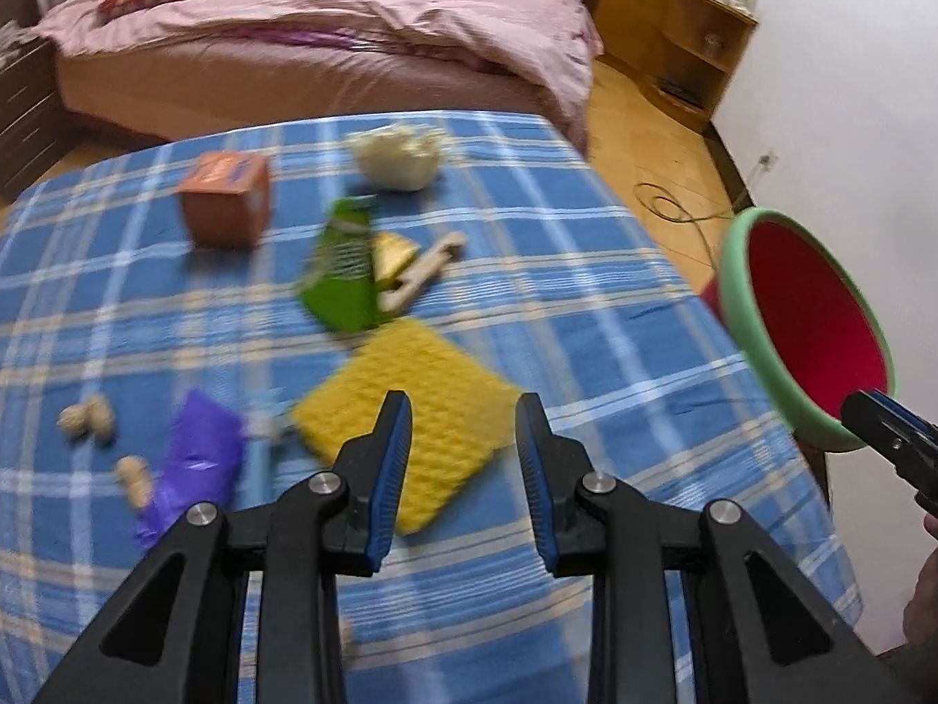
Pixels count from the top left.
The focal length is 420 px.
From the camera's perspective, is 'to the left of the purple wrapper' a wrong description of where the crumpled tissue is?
Yes.
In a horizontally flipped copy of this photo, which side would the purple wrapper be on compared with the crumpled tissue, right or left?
Right.
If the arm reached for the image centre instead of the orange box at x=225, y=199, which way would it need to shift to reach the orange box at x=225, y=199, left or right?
Left.
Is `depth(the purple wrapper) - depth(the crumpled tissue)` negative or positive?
Negative.
